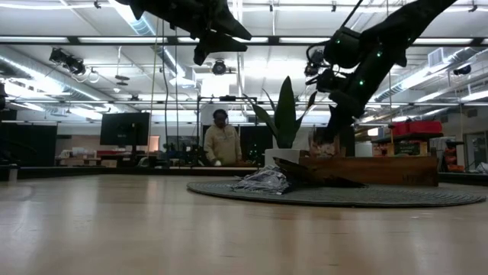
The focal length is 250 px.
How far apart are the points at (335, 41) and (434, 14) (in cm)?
17.3
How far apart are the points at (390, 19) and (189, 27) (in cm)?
37.0
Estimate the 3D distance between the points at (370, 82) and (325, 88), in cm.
8.4
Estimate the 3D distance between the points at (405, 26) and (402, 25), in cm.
0.4
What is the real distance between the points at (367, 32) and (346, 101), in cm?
15.4
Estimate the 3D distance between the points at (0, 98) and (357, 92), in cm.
63.2
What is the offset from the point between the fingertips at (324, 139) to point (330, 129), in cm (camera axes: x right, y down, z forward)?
0.8, -2.1, -1.6
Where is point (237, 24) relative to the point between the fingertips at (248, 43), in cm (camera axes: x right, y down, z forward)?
-1.9, -2.5, -2.5
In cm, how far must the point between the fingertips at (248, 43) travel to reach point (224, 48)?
4.6
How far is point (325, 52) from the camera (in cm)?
53.7
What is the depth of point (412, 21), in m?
0.448
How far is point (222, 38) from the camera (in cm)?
48.0
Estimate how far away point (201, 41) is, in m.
0.475
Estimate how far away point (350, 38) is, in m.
0.505
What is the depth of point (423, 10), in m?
0.446
